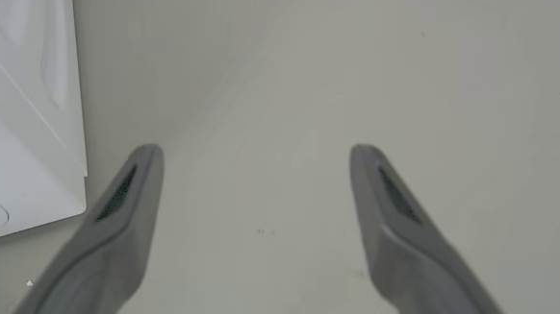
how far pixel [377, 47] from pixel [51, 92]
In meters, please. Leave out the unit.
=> 0.38
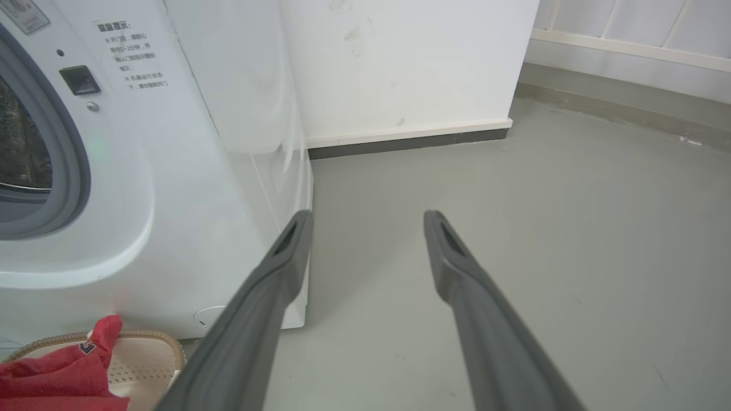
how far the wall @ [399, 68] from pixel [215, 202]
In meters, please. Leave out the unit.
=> 0.67
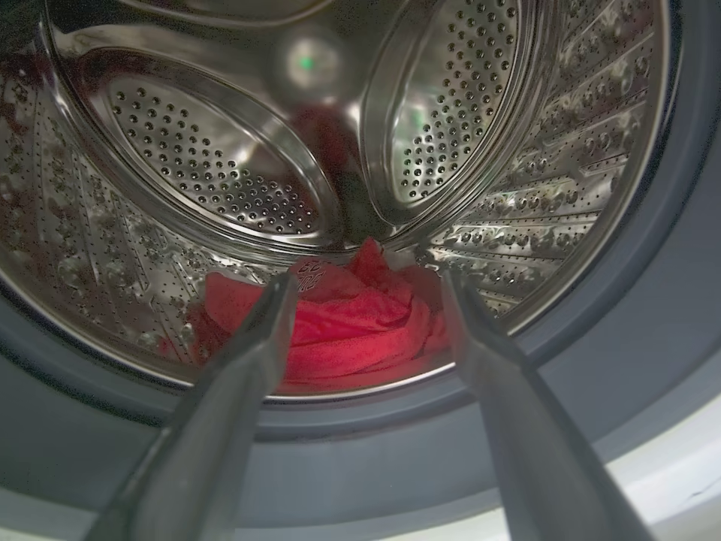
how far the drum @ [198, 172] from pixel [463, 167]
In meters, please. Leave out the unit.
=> 0.35
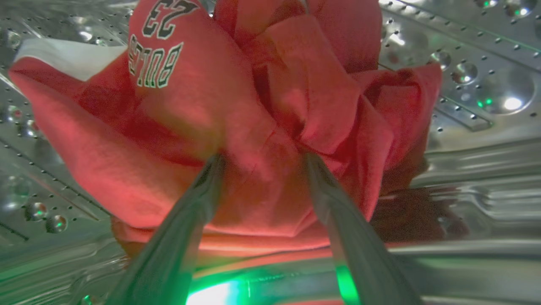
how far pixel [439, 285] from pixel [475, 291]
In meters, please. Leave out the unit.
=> 0.03
